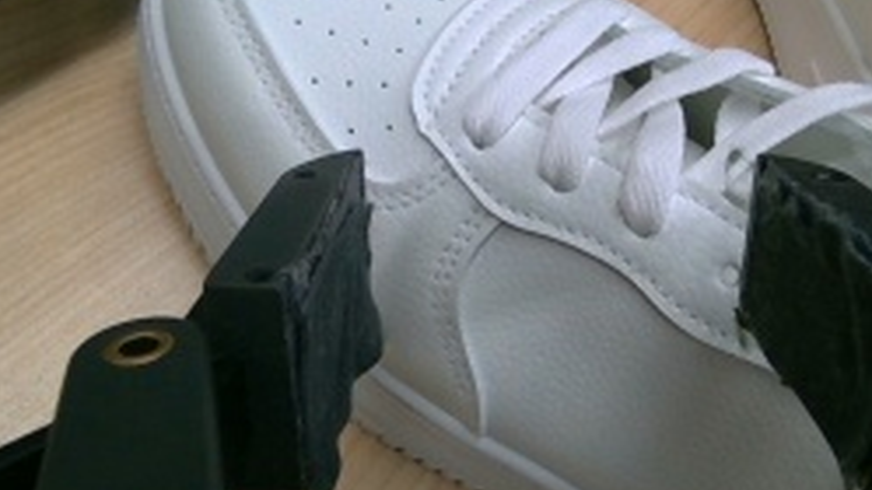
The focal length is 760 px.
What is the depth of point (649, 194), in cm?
12.8
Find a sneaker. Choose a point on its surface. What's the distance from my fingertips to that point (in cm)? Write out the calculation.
Where the fingertips would meet: pixel (551, 212), depth ~ 11.2 cm
Sneaker: pixel (362, 26), depth ~ 15.0 cm
Forward = object depth - fingertip depth = 15.0 - 11.2 = 3.8 cm
Right of the fingertips ~ -3.4 cm
Down from the fingertips ~ -3.6 cm
Total distance = sqrt(forward**2 + right**2 + down**2) = sqrt(3.8**2 + (-3.4)**2 + (-3.6)**2) = 6.2 cm
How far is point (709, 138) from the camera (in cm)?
14.1
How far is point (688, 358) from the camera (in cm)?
12.8
